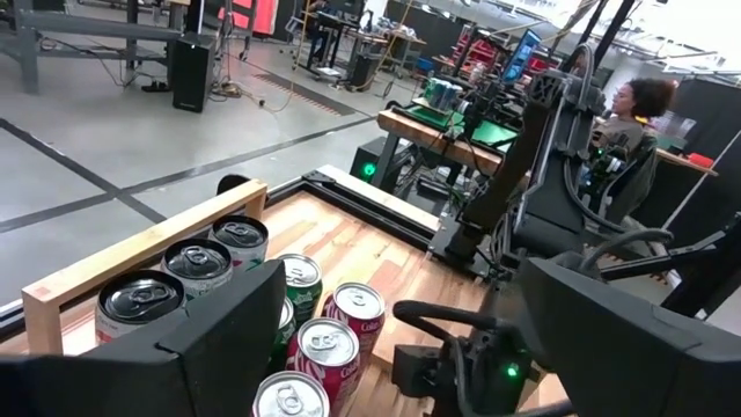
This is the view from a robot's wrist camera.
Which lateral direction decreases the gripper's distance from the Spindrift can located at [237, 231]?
Left
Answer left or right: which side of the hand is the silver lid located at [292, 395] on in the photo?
Left
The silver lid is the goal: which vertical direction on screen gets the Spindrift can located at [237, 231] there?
Down
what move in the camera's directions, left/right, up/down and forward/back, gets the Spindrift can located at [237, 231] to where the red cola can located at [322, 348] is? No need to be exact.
9 centimeters to the right, then 10 centimeters down, then 5 centimeters back
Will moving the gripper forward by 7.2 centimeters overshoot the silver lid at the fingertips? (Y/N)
N
